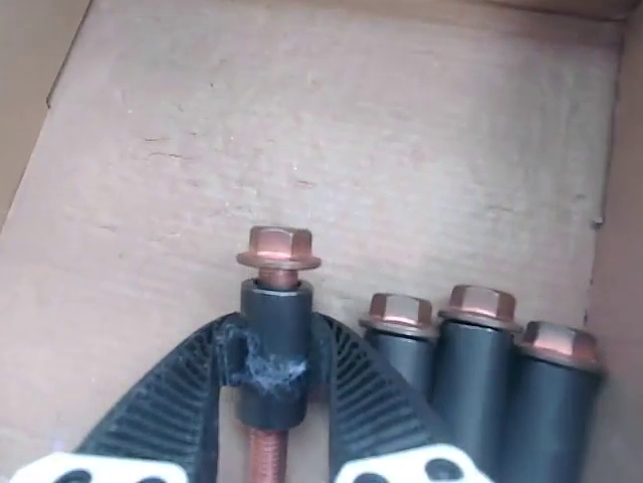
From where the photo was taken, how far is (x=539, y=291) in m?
0.140

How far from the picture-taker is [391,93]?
15.8 cm

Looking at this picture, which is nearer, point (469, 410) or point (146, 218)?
point (469, 410)

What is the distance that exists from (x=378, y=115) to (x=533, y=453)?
112 millimetres

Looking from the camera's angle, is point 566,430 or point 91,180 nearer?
point 566,430

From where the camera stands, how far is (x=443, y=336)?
12.3cm

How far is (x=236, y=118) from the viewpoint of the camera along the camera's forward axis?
16.3 cm

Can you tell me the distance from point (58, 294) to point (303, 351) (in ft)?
0.323

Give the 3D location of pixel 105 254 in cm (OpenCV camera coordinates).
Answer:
(-7.8, 0.4, 15.9)

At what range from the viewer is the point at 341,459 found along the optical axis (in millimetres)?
80

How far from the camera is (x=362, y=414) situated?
0.089 meters

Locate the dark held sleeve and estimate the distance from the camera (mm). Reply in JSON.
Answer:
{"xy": [275, 322], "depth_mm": 109}

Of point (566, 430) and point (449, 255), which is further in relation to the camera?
point (449, 255)

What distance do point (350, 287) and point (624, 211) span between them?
0.083 metres

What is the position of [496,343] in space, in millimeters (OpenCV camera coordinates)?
(44, 27, 118)

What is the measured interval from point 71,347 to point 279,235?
0.093 m

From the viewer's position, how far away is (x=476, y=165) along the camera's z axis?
0.491 feet

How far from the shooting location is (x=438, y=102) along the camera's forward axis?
156 mm
